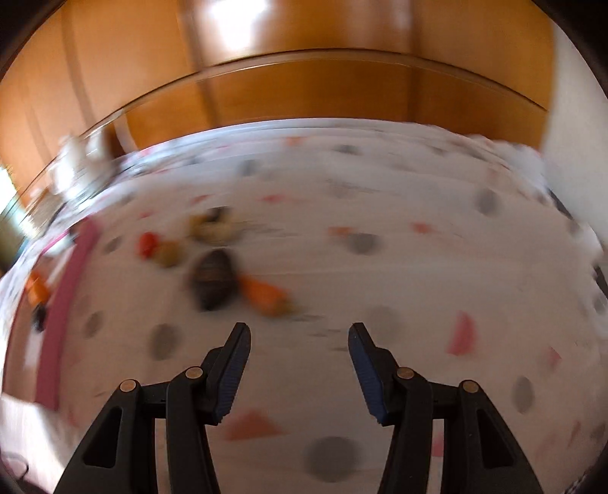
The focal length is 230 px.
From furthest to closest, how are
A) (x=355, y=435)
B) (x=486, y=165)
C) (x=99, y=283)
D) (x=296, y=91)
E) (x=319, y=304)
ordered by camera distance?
(x=296, y=91) > (x=486, y=165) > (x=99, y=283) > (x=319, y=304) > (x=355, y=435)

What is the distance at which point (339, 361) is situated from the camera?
0.457 ft

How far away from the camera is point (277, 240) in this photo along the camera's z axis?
0.700 feet

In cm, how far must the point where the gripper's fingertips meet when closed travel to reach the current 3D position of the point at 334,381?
4.1

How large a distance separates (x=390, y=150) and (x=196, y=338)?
310 mm

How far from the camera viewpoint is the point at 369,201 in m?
0.239

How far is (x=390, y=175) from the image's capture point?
0.246 m

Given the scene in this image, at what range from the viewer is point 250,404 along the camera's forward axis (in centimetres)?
12.3

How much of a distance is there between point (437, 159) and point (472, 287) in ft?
0.632

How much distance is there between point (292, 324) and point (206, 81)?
0.454 metres

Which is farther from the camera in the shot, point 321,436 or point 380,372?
point 321,436

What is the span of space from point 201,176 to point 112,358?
0.267 meters

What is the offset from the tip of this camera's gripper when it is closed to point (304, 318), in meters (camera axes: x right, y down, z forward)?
(0.003, 0.001, 0.033)

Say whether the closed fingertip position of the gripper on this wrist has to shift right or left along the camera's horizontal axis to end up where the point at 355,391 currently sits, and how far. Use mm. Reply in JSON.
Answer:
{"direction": "right", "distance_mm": 34}

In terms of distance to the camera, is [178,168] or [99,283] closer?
[99,283]

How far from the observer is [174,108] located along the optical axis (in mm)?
356

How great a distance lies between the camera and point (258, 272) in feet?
0.629

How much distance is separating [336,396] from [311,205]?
0.613 ft

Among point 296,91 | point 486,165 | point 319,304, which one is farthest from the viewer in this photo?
point 296,91

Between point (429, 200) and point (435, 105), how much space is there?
26.2 cm

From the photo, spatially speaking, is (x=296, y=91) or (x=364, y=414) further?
(x=296, y=91)

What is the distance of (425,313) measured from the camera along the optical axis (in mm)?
152

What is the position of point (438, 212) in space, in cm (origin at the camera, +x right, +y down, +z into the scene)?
(15.3, -5.7, 21.9)

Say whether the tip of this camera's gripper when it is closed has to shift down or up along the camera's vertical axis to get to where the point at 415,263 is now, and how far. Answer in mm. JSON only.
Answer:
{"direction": "up", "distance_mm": 38}

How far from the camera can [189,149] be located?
1.275 feet

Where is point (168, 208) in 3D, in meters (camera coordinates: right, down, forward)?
(-0.174, -0.075, 0.272)

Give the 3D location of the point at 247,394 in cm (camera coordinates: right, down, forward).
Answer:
(-3.2, 8.1, 12.8)
